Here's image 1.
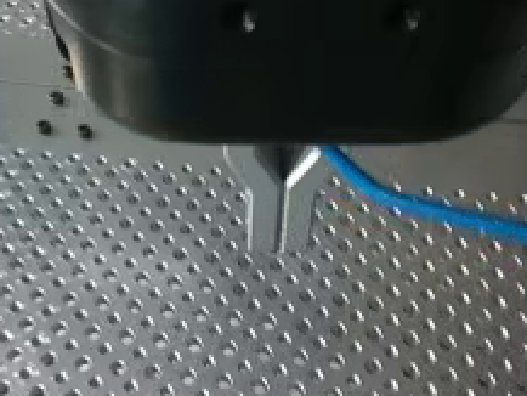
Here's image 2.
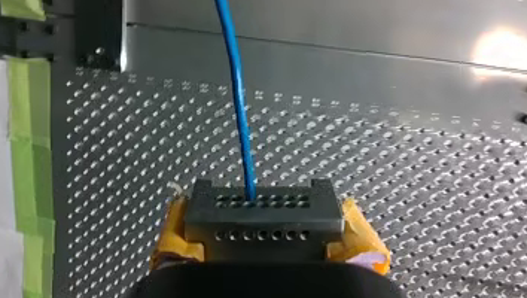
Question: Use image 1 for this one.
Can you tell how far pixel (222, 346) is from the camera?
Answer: 41.8 centimeters

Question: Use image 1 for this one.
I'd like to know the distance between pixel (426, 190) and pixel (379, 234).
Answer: 4.9 centimeters

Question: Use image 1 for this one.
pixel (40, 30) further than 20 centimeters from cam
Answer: yes

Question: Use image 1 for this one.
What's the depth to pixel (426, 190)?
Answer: 48.8 centimeters

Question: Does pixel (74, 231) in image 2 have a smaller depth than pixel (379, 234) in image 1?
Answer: no

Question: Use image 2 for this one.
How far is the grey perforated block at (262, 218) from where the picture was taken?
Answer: 11.8 centimeters

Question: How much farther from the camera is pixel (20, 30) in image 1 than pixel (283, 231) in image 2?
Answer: 47.1 centimeters

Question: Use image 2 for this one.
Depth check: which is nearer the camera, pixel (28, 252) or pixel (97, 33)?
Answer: pixel (97, 33)

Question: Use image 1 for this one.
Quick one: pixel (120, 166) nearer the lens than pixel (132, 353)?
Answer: no

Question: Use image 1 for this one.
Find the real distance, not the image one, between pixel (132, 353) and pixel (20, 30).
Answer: 30.9 centimeters

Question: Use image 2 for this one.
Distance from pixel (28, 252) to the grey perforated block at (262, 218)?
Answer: 54.9 centimeters

